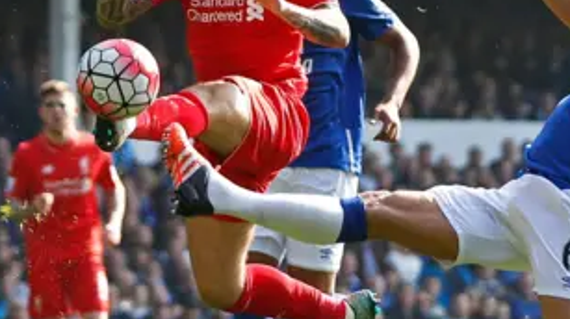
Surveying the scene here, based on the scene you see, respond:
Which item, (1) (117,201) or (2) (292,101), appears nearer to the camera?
(2) (292,101)

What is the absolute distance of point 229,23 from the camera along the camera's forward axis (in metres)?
8.29

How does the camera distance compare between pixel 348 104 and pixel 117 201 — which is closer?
pixel 348 104

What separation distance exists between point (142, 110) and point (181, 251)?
13914 mm

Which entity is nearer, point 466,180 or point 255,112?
point 255,112

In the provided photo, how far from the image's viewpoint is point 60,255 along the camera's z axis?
45.6 ft

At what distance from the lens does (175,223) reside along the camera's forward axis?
21.5 m

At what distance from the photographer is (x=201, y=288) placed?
8.12m

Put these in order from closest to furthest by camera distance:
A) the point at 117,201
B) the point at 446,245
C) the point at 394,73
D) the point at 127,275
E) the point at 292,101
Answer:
the point at 446,245
the point at 292,101
the point at 394,73
the point at 117,201
the point at 127,275

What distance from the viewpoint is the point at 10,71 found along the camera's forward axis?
923 inches

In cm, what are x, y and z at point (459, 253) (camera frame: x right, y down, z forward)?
(60, 32, 690)

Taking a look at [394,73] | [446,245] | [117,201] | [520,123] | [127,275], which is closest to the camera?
[446,245]

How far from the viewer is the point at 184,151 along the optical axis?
6830 mm

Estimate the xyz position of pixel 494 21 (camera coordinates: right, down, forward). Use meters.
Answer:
(2.76, -1.82, 26.49)

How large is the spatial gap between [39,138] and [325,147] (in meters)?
4.86

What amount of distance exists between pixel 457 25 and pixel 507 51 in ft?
2.41

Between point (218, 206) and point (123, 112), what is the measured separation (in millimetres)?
651

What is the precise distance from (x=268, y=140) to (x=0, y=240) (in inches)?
508

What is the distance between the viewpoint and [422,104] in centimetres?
2446

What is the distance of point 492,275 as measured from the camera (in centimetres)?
2160

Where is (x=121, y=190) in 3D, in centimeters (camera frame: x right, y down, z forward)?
(-109, 20, 1348)

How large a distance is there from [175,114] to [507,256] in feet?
4.40

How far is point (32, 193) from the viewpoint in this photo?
1383 cm
